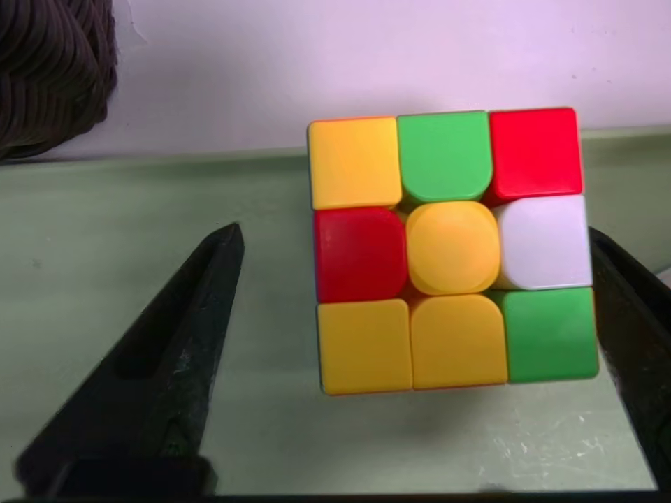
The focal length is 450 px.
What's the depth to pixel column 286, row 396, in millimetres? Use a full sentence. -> The distance between the lens and pixel column 286, row 396 is 146 millimeters.
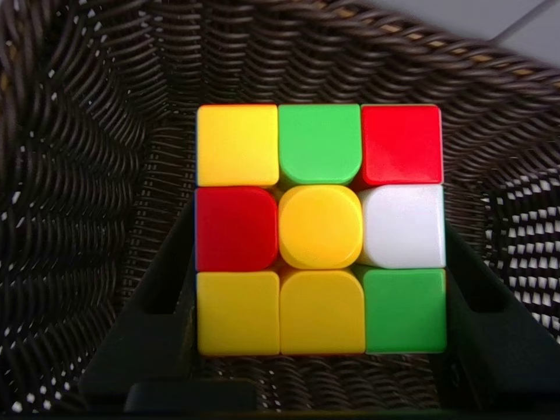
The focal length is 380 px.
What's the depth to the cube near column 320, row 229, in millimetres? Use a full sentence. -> The distance between the lens and the cube near column 320, row 229 is 81 millimeters.
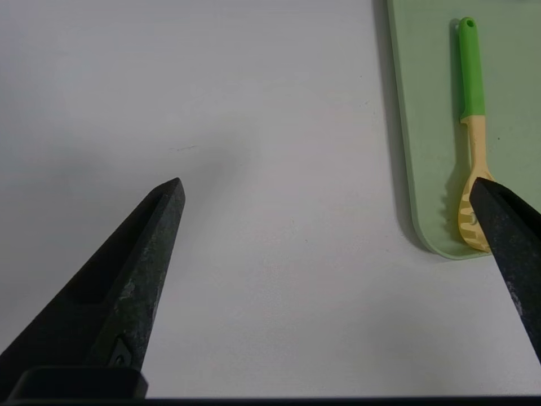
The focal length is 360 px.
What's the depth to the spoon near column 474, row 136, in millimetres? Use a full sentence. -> The distance between the lens and the spoon near column 474, row 136 is 253 millimeters.
